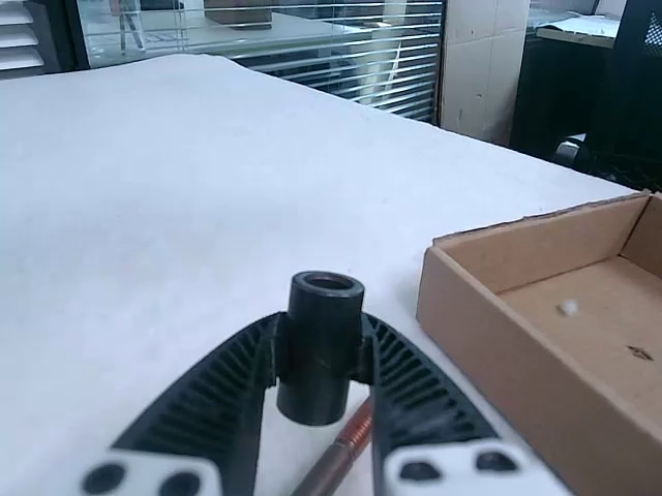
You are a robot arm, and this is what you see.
the upright black sleeve at column 323, row 300, width
Measure in m. Leave out the unit.
0.022
Give me a length estimate for the upright black sleeve at column 323, row 300. Measure in m. Leave out the unit.
0.041
Is the bare copper bolt at column 343, row 450 nearer the camera than the upright black sleeve at column 323, row 300, or is it the reverse?
upright black sleeve
